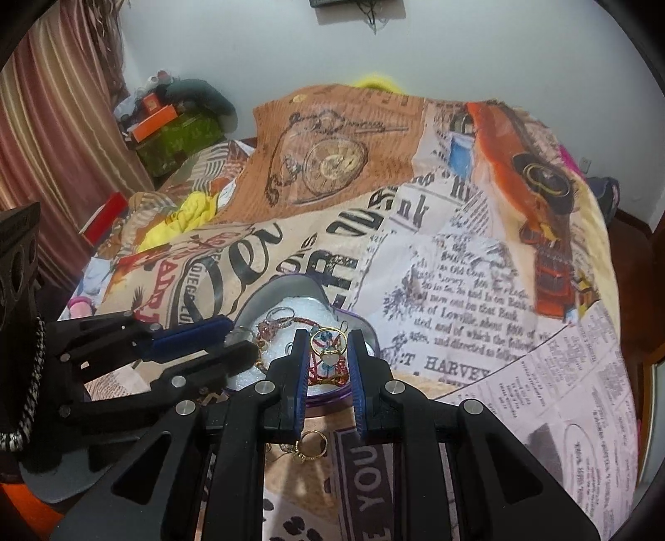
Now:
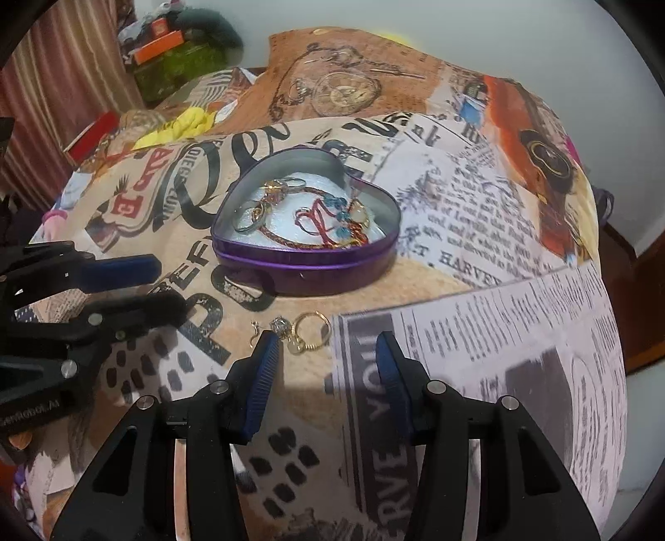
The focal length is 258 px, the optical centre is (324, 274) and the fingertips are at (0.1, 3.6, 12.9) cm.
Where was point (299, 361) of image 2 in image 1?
[304, 469]
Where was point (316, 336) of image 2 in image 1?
[316, 450]
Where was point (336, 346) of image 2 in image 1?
[332, 456]
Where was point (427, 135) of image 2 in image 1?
[415, 210]
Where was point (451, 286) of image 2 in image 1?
[436, 390]
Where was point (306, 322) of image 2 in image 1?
[307, 439]
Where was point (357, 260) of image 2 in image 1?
[341, 395]
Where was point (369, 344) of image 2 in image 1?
[360, 452]
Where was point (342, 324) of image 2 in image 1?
[337, 438]
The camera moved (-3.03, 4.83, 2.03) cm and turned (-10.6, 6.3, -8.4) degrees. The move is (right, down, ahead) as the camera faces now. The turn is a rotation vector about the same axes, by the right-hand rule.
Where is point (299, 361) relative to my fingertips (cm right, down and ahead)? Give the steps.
Same point in image 1: (304, 469)
Lens distortion: too large to triangulate
Estimated depth ≈ 12.0 cm
Right of the camera ≈ -1.2 cm
Down from the camera ≈ 4.2 cm
From the fingertips = (right, down, depth) - fingertips = (-1.2, 4.2, 12.0) - (0.1, 3.6, 12.9) = (-1.3, 0.6, -0.9) cm
Between the fingers? yes
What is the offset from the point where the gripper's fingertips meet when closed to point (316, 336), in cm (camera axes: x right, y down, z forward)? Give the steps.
Same point in image 1: (316, 450)
Lens distortion: too large to triangulate
Estimated depth ≈ 12.8 cm
Right of the camera = (x - centre x) × depth / focal length = (316 - 324) × 12.8 / 258 = -0.4 cm
Down from the camera = (y - centre y) × depth / focal length = (336 - 274) × 12.8 / 258 = 3.1 cm
From the fingertips = (right, down, depth) - fingertips = (-0.4, 3.1, 12.8) - (0.1, 3.6, 12.9) = (-0.5, -0.5, -0.1) cm
Between the fingers? yes
